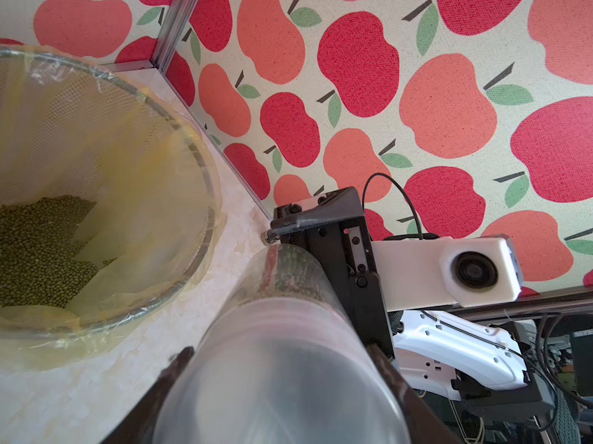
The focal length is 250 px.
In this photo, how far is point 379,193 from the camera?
24.87 inches

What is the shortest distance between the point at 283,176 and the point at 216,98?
27.3 centimetres

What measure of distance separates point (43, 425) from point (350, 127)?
688 millimetres

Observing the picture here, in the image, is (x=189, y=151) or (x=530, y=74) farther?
(x=530, y=74)

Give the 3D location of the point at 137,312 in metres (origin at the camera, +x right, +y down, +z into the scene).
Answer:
(-0.126, 0.067, 0.189)

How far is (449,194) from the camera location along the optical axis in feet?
1.881

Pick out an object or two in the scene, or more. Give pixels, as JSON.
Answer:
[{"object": "clear jar", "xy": [275, 346]}]

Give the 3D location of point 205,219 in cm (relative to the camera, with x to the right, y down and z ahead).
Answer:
(-9.9, -0.2, 26.2)

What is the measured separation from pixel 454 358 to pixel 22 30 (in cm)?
78.5

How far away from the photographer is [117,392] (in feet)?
1.173

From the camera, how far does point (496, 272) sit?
0.153 m

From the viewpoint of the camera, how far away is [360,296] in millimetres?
162

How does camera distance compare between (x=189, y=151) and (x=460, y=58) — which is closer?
(x=189, y=151)

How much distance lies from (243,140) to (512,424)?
0.728 meters

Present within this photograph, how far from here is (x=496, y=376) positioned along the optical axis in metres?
0.320

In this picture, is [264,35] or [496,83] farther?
[264,35]

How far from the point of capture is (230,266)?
0.576m

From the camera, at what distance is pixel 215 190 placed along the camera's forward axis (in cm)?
27.5
